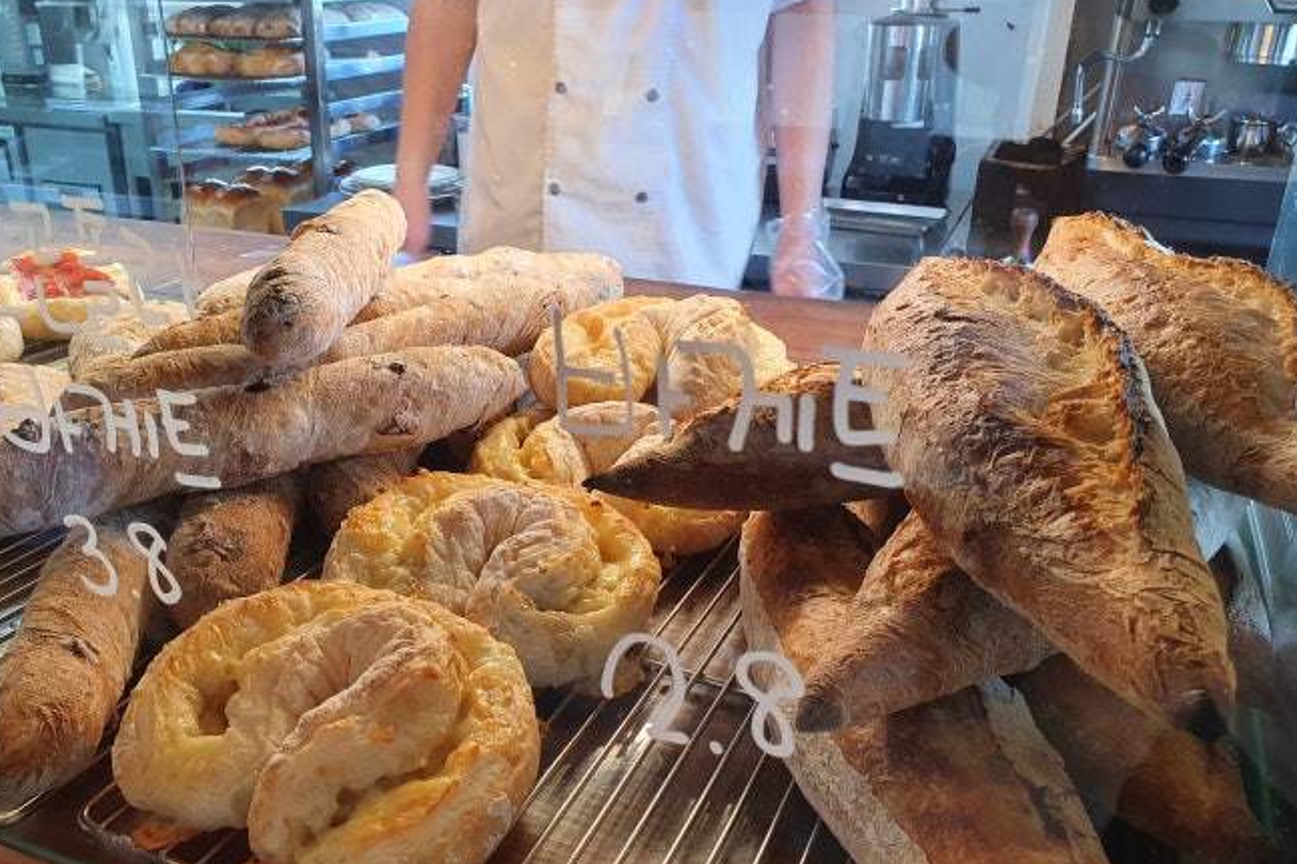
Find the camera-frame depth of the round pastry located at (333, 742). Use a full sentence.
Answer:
From the viewpoint of this photo, the round pastry located at (333, 742) is 60.7 centimetres away.
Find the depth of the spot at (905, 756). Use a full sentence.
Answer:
From the viewpoint of this photo, the spot at (905, 756) is 56.7 centimetres away.
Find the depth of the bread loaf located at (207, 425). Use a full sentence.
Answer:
From the viewpoint of this photo, the bread loaf located at (207, 425) is 74.8 centimetres away.
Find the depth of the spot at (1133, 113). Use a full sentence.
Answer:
From the viewpoint of this photo, the spot at (1133, 113) is 70.7 centimetres away.
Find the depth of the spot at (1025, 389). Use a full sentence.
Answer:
From the viewpoint of this photo, the spot at (1025, 389) is 55.0 centimetres away.
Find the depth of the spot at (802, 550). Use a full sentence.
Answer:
From the viewpoint of this photo, the spot at (802, 550) is 65.4 centimetres away.
